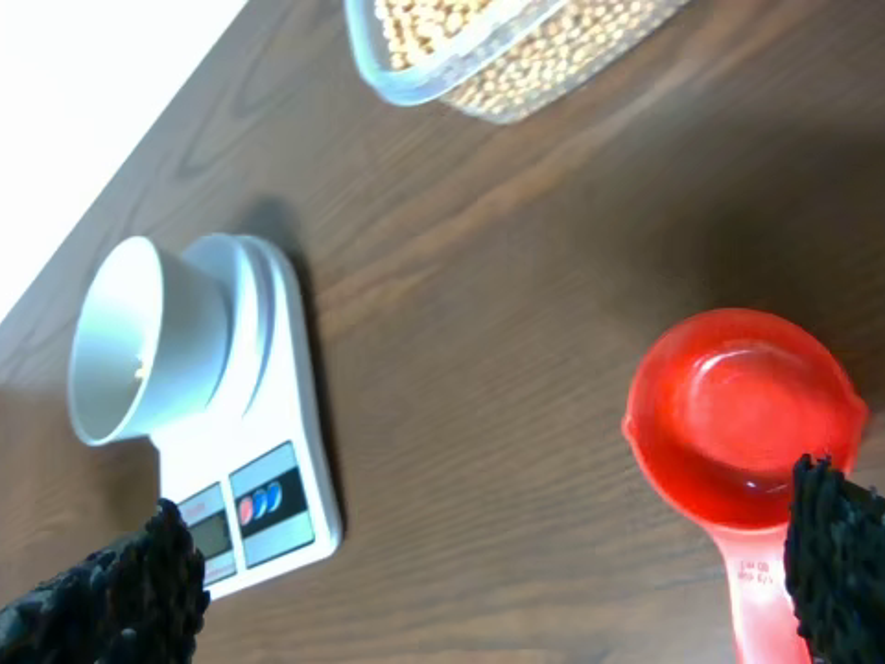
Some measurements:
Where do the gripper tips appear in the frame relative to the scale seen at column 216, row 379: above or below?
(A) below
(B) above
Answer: A
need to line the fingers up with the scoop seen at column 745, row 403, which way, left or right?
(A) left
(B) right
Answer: B
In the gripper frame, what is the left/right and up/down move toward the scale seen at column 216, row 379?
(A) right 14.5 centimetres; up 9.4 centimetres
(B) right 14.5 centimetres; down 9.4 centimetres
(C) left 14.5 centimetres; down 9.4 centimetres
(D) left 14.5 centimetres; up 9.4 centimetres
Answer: C
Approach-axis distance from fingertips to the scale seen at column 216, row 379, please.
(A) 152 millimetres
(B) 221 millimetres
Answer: B
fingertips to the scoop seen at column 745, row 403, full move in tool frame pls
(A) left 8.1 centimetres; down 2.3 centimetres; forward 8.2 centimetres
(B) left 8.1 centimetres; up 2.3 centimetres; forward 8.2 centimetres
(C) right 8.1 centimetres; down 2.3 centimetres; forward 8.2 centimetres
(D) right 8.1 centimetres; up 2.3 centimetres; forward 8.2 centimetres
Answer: C
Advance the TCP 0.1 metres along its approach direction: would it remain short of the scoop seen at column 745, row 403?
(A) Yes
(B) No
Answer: B
